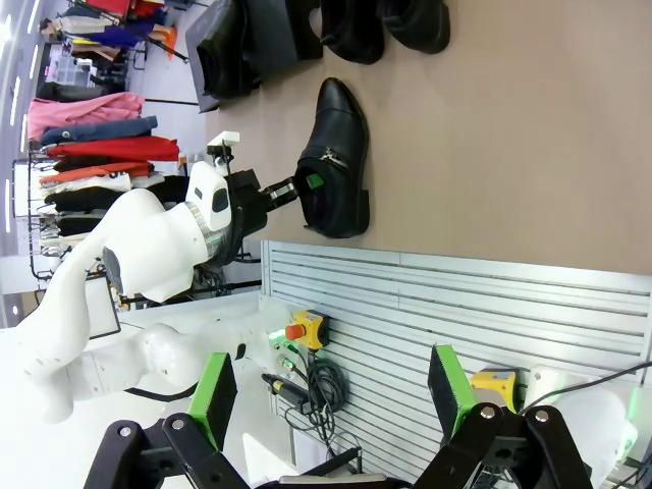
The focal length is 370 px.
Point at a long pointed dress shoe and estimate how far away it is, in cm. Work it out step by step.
Position in the image: (331, 163)
Edge pixels: (300, 158), (364, 158)
Size in pixels = 364 - 300 = 64 px
True size ~ 9.9 cm
Distance from the camera = focal length * true size / size in pixels = 370 * 9.9 / 64 = 57.2 cm
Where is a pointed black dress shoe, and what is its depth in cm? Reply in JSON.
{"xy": [420, 22], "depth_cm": 39.6}
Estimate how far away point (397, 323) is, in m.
0.746
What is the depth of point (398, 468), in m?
0.770
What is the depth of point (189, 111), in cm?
351.2
